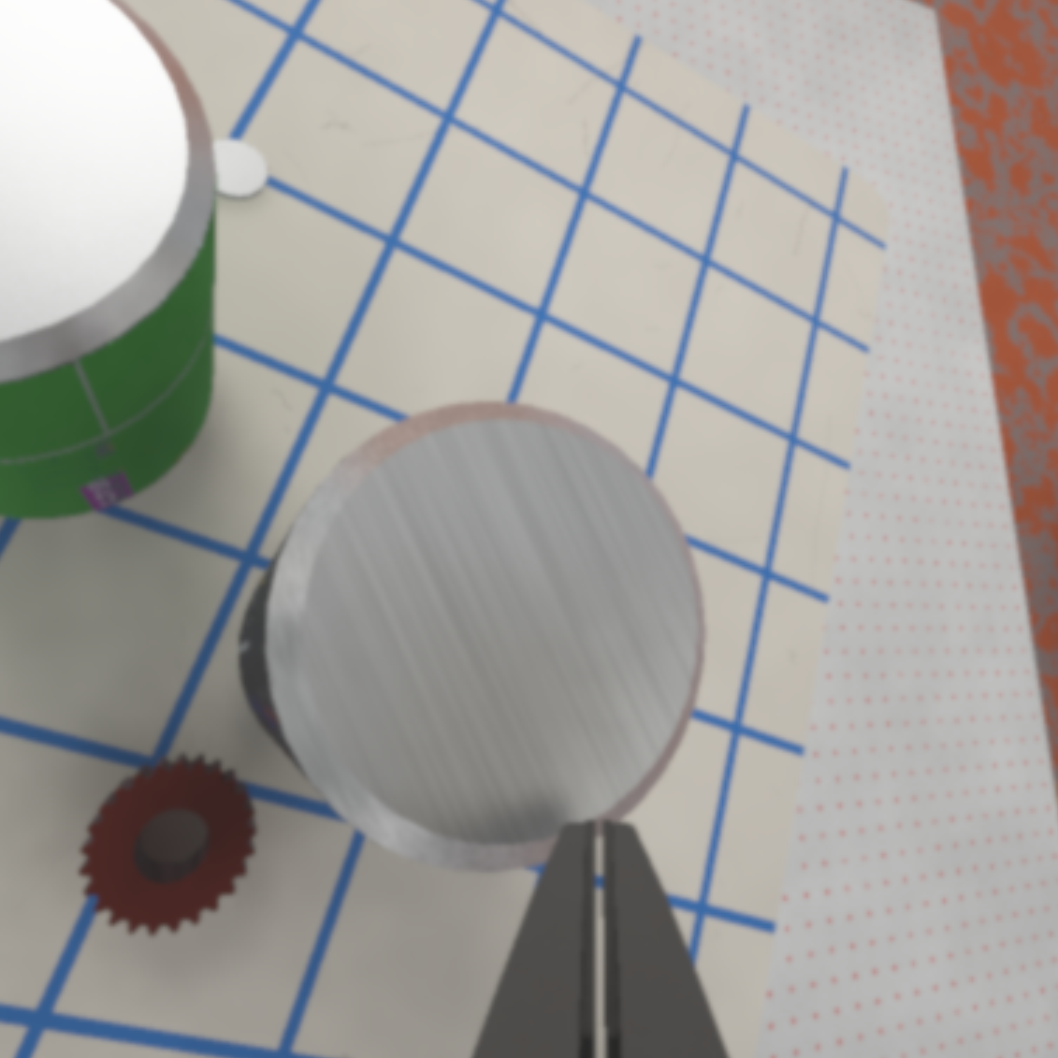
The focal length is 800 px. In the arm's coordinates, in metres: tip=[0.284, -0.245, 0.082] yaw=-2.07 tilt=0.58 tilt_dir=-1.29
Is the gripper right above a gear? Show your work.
Gear: at (178, 882)
Spot straight below the gripper: (575, 828)
Gap right in the image ~ -0.049 m
Gap up in the image ~ -0.023 m
Image right, in the arm's axes = (cos(yaw), sin(yaw)) = (cos(-2.07), sin(-2.07)) = (-0.479, -0.878)
Image up, in the arm's axes = (-sin(yaw), cos(yaw)) = (0.878, -0.479)
Move = gap right * image right + gap up * image up = -0.049 * (-0.479, -0.878) + (-0.023) * (0.878, -0.479) = (0.003, 0.054) m
Target = tip + move = (0.284, -0.245) + (0.003, 0.054) = (0.287, -0.191) m
Length of the move = sqrt(0.003**2 + 0.054**2) = 0.054 m
Lined up (within 0.02 m)? 0.054 >= 0.02, so no
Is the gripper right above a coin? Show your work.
Coin: at (239, 169)
Spot straight below the gripper: (575, 828)
Gap right in the image ~ -0.055 m
Gap up in the image ~ 0.162 m
Image right, in the arm's axes = (cos(yaw), sin(yaw)) = (cos(-2.07), sin(-2.07)) = (-0.479, -0.878)
Image up, in the arm's axes = (-sin(yaw), cos(yaw)) = (0.878, -0.479)
Move = gap right * image right + gap up * image up = -0.055 * (-0.479, -0.878) + 0.162 * (0.878, -0.479) = (0.169, -0.029) m
Target = tip + move = (0.284, -0.245) + (0.169, -0.029) = (0.453, -0.274) m
Length of the move = sqrt(0.169**2 + (-0.029)**2) = 0.171 m
Lined up (within 0.02 m)? 0.171 >= 0.02, so no
